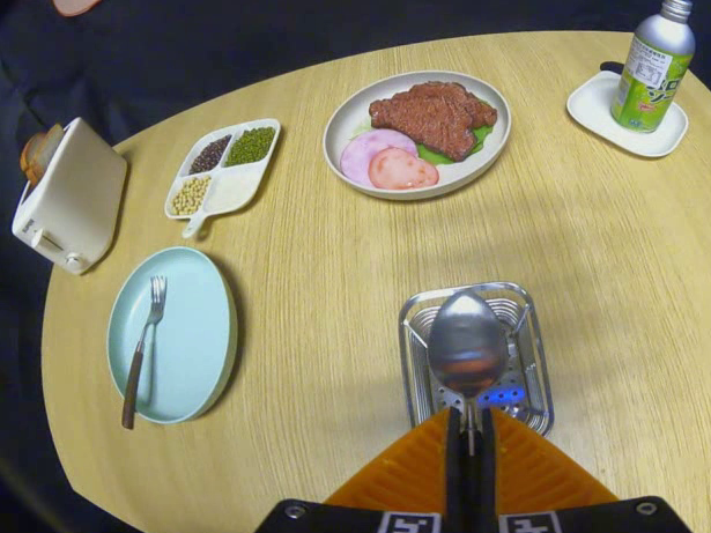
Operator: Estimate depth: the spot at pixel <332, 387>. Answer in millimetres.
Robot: The spot at pixel <332, 387> sits about 306 millimetres away.
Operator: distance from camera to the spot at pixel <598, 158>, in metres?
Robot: Maybe 0.318 metres.
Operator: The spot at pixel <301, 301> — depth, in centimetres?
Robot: Around 35.2 centimetres.
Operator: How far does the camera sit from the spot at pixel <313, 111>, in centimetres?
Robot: Its depth is about 48.8 centimetres.
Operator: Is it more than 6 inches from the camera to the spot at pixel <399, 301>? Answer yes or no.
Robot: Yes
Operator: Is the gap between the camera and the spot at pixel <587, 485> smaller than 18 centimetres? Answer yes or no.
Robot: Yes
